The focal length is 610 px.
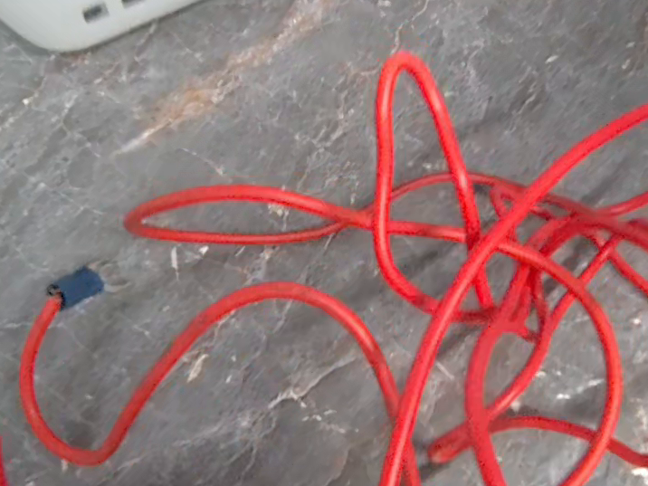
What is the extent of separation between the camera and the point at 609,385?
0.14 meters

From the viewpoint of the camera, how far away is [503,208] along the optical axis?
164 millimetres

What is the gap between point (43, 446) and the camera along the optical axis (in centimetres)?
14.4

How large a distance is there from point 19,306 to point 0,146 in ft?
0.15

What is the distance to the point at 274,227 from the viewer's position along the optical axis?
16.5 cm

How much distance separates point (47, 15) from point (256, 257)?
76 millimetres

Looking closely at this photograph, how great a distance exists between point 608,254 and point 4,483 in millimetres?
154

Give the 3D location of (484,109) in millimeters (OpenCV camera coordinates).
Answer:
(49, -38, 180)

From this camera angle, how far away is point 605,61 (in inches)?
7.40

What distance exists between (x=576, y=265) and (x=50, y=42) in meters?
0.15

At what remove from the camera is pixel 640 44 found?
191 millimetres

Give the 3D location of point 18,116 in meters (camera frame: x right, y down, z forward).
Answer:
(-0.085, -0.033, 0.176)

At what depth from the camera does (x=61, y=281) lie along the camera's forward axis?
154 millimetres

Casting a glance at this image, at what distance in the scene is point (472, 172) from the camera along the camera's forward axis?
0.563 feet

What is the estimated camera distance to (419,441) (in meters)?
0.14

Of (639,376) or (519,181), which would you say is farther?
(519,181)

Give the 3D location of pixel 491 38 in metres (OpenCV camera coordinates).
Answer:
(0.054, -0.061, 0.190)

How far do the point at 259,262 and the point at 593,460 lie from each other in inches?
3.62

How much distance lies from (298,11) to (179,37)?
3.7 cm

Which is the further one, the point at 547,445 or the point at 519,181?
the point at 519,181

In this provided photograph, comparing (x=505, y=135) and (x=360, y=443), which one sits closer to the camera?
(x=360, y=443)
